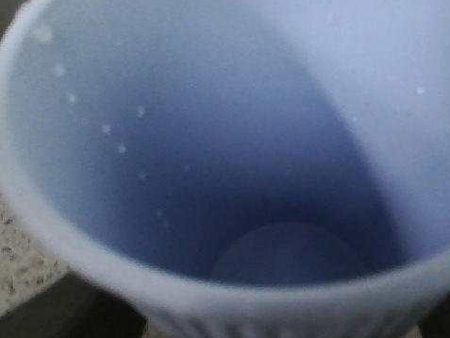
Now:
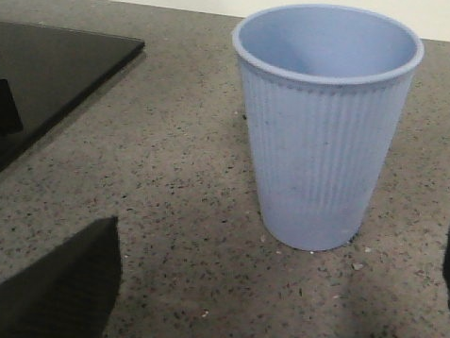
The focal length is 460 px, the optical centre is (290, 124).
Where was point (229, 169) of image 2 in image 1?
hidden
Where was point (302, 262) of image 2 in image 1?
out of view
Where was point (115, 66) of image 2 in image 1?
out of view
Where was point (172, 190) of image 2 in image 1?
hidden
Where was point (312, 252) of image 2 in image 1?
out of view
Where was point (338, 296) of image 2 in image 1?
out of view
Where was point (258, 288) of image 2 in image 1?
out of view
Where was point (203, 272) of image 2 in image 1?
out of view
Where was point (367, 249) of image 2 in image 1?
out of view
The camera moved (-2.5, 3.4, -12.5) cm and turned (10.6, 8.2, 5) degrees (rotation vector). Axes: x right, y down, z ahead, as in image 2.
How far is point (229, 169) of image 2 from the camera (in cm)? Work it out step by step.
Same point in image 1: hidden, so can't triangulate
Depth by eye ≈ 29.3 cm
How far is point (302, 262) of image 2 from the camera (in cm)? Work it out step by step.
Same point in image 1: out of view, so can't triangulate
Depth by eye ≈ 23.2 cm
